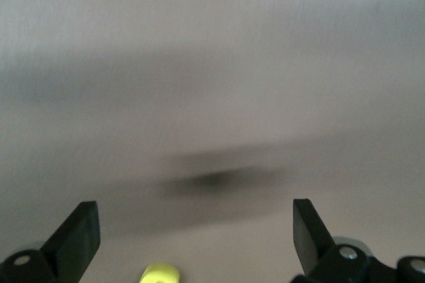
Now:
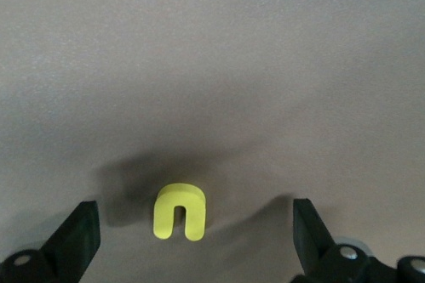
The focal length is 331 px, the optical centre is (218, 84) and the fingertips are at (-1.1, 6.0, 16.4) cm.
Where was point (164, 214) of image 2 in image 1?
out of view
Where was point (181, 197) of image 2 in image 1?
[162, 275]
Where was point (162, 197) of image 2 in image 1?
[147, 275]
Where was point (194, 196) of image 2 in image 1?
[172, 276]
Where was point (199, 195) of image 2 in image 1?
[176, 275]
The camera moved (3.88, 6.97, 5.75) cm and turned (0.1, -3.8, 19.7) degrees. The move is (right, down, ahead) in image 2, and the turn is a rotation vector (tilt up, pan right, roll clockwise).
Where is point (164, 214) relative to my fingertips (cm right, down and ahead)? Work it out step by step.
Same point in image 1: out of view, so can't triangulate
Depth ≈ 14.6 cm
Right of the camera = (x − centre x) × depth ÷ focal length = (164 − 218) × 14.6 ÷ 331 = -2.4 cm
Down from the camera = (y − centre y) × depth ÷ focal length = (214 − 84) × 14.6 ÷ 331 = 5.7 cm
From the fingertips = (right, down, depth) − fingertips = (-2.4, 5.7, 14.6) − (-1.1, 6.0, 16.4) = (-1.3, -0.3, -1.8) cm
Between the fingers? yes
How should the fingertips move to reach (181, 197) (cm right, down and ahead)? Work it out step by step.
Same point in image 1: (162, 275)
Lens distortion: small
Corrected for the turn = (162, 275) rotated by (-0.1, 3.8, -19.7) degrees = (251, 279)
Disparity in y = 279 − 197 = 82 px
Pixels from centre = 279 − 84 = 195 px
Depth = (focal length × move down − pixels from centre × move ahead) ÷ disparity = (331 × 6.97 − 195 × 5.75) ÷ 82 = (2307.07 − 1121.25) ÷ 82 = 1185.82 ÷ 82 = 14.5 cm
Right of the camera = (x − centre x) × depth ÷ focal length = (181 − 218) × 14.5 ÷ 331 = -1.6 cm
Down from the camera = (y − centre y) × depth ÷ focal length = (197 − 84) × 14.5 ÷ 331 = 5.0 cm
From the fingertips = (right, down, depth) − fingertips = (-1.6, 5.0, 14.5) − (-1.1, 6.0, 16.4) = (-0.5, -1.0, -1.9) cm
Between the fingers? maybe
